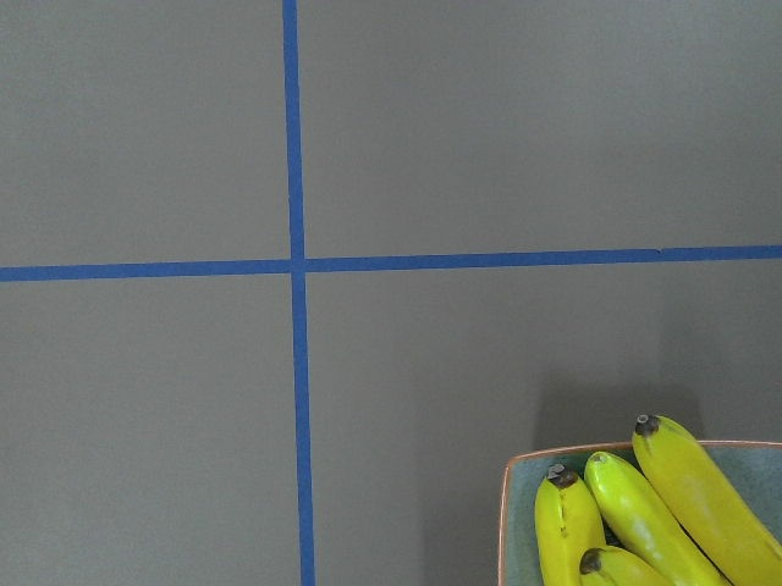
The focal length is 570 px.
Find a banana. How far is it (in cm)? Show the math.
Position in the image: (679, 469)
Edges: (682, 523), (731, 483)
Apparent size = √((731 - 682)² + (523 - 483)²) = 63 px
Physical size ≈ 3.7 cm
Depth = focal length · physical size / apparent size = 570 · 3.7 / 63 = 33.5 cm
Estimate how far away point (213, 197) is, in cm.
41.2
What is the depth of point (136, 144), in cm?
41.0
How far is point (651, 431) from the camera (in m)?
0.335
